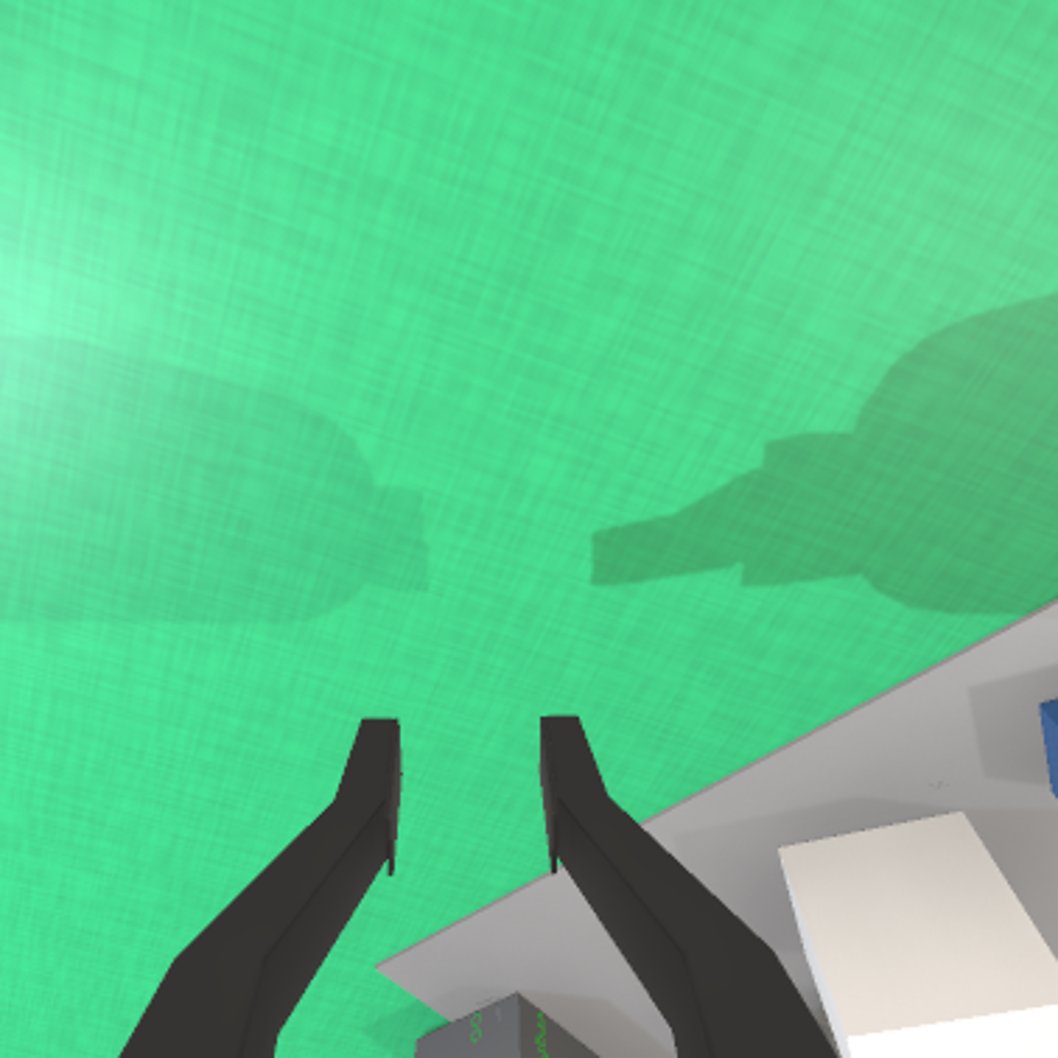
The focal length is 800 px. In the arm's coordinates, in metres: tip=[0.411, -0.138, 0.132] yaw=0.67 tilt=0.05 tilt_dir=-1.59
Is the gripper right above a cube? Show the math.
Cube: pixel (936, 978)
Spot straight below the gripper: (474, 589)
Gap right in the image ≈ 0.088 m
Gap up in the image ≈ -0.066 m
Image right, in the arm's axes = (cos(yaw), sin(yaw)) = (cos(0.67), sin(0.67)) = (0.784, 0.621)
Image up, in the arm's axes = (-sin(yaw), cos(yaw)) = (-0.621, 0.784)
Move = gap right * image right + gap up * image up = 0.088 * (0.784, 0.621) + (-0.066) * (-0.621, 0.784) = (0.110, 0.003) m
New position = tip + move = (0.411, -0.138) + (0.110, 0.003) = (0.521, -0.135) m
Distance to move = sqrt(0.110^2 + 0.003^2) = 0.110 m
Lined up (within 0.02 m)? 0.110 >= 0.02, so no
